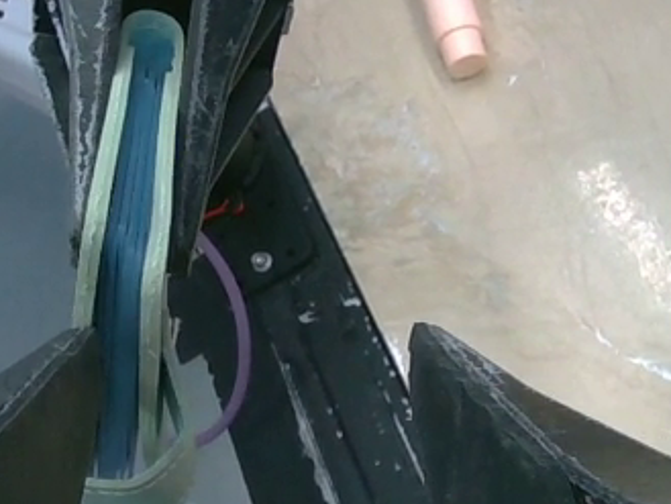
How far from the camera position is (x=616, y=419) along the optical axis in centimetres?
41.2

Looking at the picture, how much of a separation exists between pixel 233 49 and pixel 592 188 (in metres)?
0.339

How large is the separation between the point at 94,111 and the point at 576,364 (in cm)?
33.4

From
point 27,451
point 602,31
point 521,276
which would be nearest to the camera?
point 27,451

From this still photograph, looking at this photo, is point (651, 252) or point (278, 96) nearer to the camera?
point (651, 252)

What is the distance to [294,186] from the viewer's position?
1.764 feet

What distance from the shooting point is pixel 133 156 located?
0.149 meters

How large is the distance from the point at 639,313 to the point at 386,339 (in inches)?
5.40

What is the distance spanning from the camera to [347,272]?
0.502m

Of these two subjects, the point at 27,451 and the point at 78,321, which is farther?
the point at 78,321

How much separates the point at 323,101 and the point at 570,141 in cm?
17.2

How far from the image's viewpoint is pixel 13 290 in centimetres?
61.4

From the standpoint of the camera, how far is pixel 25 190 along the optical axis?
0.650 meters

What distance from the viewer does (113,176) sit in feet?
0.457

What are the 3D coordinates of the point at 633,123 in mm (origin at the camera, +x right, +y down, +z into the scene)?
(165, -72, 463)

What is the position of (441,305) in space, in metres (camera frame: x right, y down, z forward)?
(0.060, 0.030, 0.472)

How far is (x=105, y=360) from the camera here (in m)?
0.146

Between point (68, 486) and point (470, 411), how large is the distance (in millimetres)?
62

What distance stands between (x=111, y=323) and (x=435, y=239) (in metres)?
0.360

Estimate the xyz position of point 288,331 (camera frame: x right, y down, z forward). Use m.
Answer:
(-0.030, 0.049, 0.501)

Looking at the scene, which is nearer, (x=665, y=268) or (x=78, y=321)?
(x=78, y=321)

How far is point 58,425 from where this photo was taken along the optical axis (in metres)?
0.114

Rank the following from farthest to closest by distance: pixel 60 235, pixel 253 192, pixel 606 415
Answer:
pixel 60 235 > pixel 253 192 > pixel 606 415
